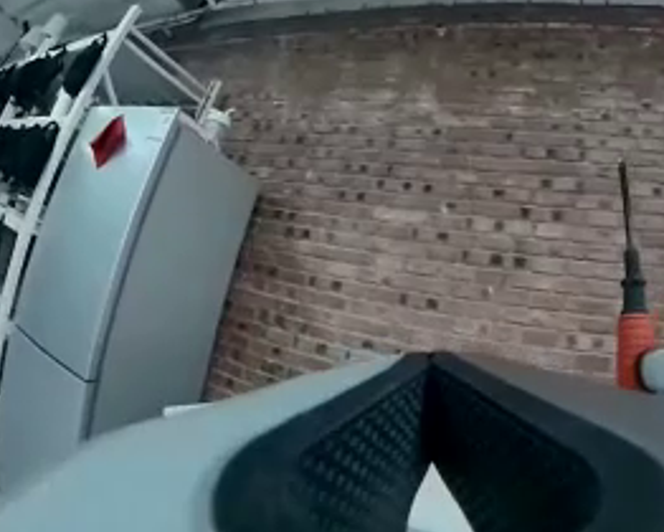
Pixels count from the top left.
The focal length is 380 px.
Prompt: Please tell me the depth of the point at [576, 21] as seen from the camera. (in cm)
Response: 117.9

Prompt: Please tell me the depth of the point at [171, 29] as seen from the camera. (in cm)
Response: 234.1

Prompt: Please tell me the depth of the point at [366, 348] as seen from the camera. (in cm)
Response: 138.1

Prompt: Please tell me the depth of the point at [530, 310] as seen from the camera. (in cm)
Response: 114.8

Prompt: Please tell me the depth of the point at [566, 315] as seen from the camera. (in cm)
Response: 109.4

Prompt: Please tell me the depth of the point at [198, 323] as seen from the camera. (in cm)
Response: 149.3

